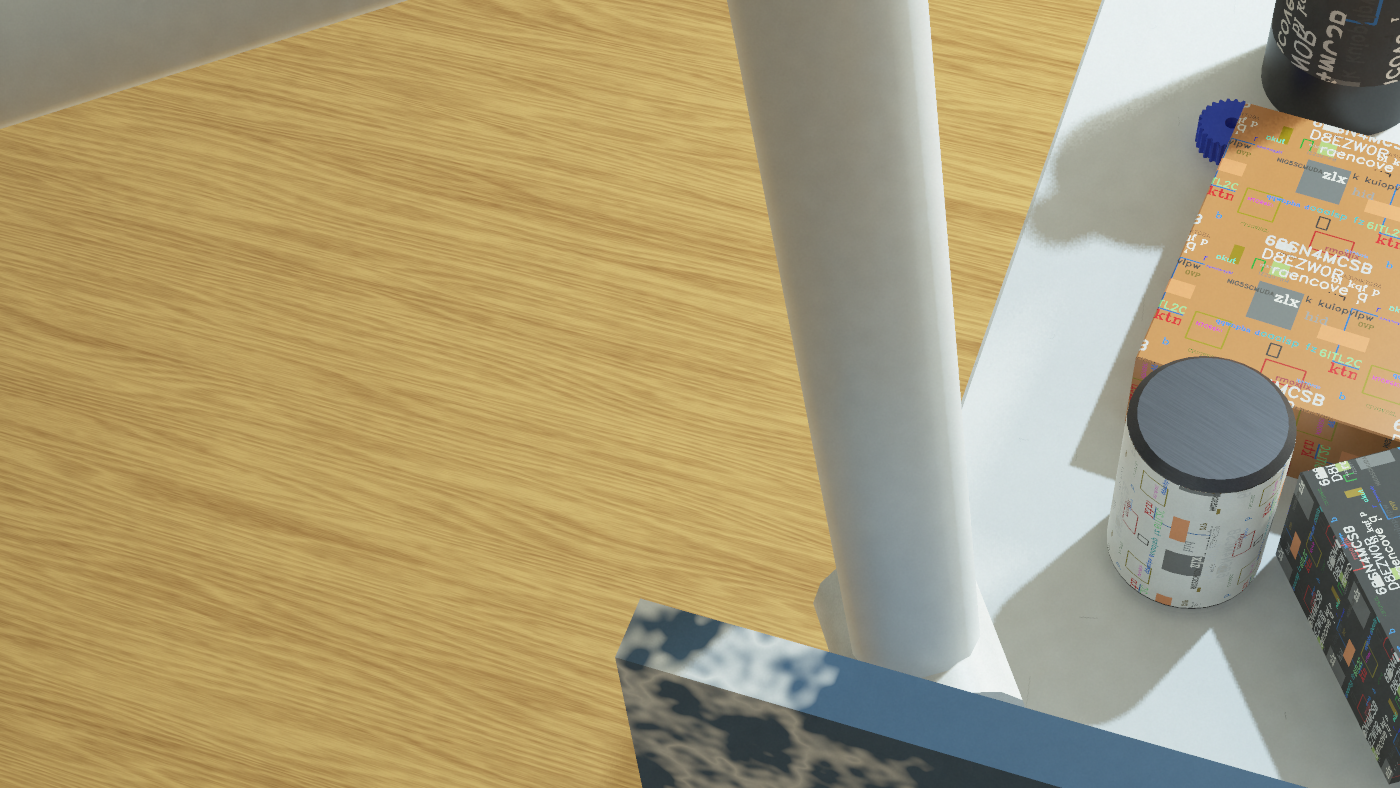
Where along the depth axis is the can at [1199, 480], counting from the camera?
About 90.9 cm
Where along the depth axis is the spot at pixel [1107, 446], counting from the camera?
About 105.2 cm
Where along the depth axis is the spot at pixel [1290, 391], counting from the camera?
About 99.6 cm
Where along the depth axis is the spot at pixel [991, 41], counting from the camera?
About 212.4 cm
Where along the depth axis is the spot at pixel [1254, 92], counting from the camera?
About 118.5 cm
Where along the depth axis is the spot at pixel [1228, 437], counting from the camera?
About 92.0 cm
